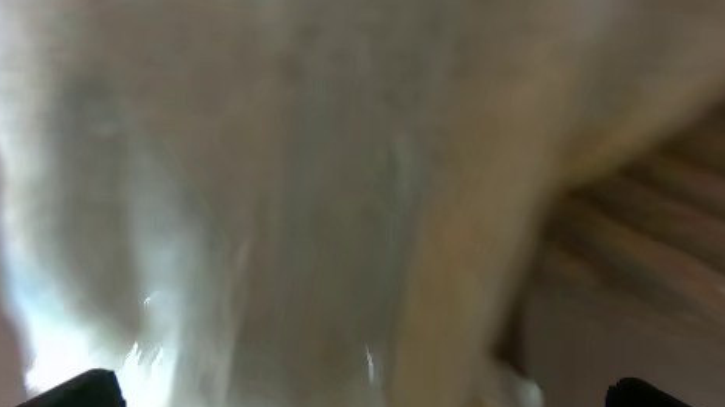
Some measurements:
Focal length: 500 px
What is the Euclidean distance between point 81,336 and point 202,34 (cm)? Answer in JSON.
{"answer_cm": 8.2}

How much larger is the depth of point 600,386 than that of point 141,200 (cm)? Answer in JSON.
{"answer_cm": 2.1}

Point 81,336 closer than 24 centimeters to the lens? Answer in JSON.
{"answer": true}

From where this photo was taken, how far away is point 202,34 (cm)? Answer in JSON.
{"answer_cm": 10.9}

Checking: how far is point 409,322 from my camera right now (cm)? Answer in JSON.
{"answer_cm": 13.1}

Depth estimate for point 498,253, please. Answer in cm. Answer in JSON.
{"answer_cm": 12.7}

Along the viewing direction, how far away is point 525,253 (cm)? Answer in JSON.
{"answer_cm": 12.7}

